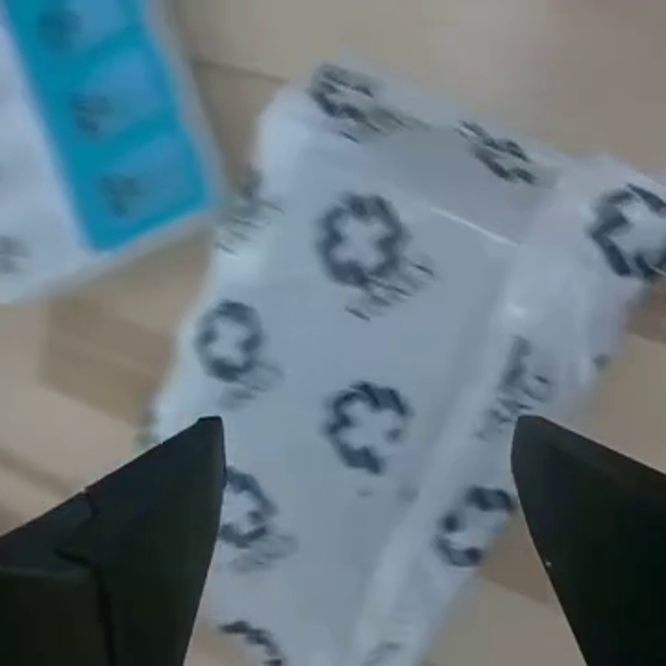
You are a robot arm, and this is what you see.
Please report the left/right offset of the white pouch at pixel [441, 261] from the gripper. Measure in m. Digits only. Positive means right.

0.020

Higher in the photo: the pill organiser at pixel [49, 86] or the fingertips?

the pill organiser at pixel [49, 86]

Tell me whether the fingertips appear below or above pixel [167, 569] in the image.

above

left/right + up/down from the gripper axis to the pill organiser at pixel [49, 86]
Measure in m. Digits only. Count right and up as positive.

[-0.091, 0.063]

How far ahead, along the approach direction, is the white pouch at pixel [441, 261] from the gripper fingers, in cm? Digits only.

4.5

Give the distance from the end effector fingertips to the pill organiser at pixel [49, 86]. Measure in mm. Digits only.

152

